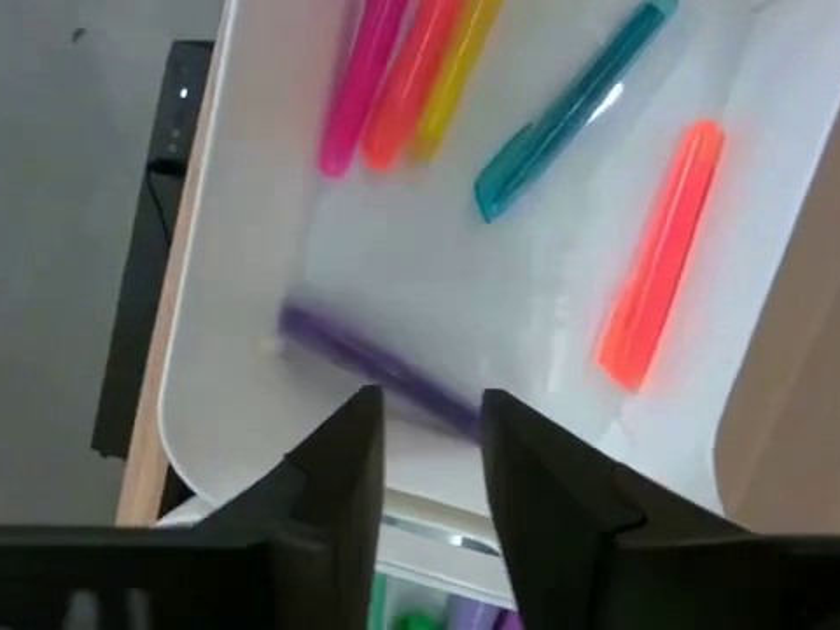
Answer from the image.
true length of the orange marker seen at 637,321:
0.084 metres
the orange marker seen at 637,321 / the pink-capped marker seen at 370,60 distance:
0.118 metres
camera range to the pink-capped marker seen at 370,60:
0.174 metres
